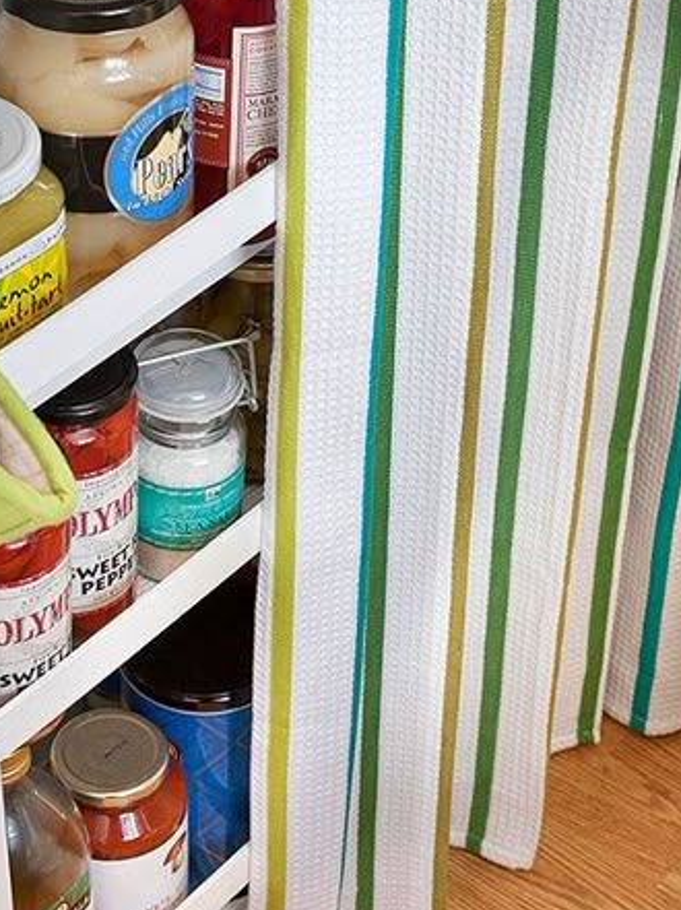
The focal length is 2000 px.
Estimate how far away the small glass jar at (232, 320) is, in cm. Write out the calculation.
Edge pixels: (259, 250), (254, 484)
Actual size ~ 15.4 cm
Size in the image = sqrt((259 - 254)**2 + (484 - 250)**2) = 234 px
Distance = focal length * actual size / size in the image = 2000 * 15.4 / 234 = 131.6 cm
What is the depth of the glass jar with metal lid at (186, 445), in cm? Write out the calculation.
Edge pixels: (172, 329), (174, 571)
Actual size ~ 15.0 cm
Size in the image = sqrt((174 - 172)**2 + (571 - 329)**2) = 242 px
Distance = focal length * actual size / size in the image = 2000 * 15.0 / 242 = 124.0 cm
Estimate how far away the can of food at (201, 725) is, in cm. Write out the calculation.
Edge pixels: (205, 597), (195, 886)
Actual size ~ 20.6 cm
Size in the image = sqrt((205 - 195)**2 + (886 - 597)**2) = 289 px
Distance = focal length * actual size / size in the image = 2000 * 20.6 / 289 = 142.6 cm
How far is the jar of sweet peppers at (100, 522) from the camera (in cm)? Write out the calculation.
Edge pixels: (89, 372), (87, 637)
Actual size ~ 15.3 cm
Size in the image = sqrt((89 - 87)**2 + (637 - 372)**2) = 265 px
Distance = focal length * actual size / size in the image = 2000 * 15.3 / 265 = 115.5 cm
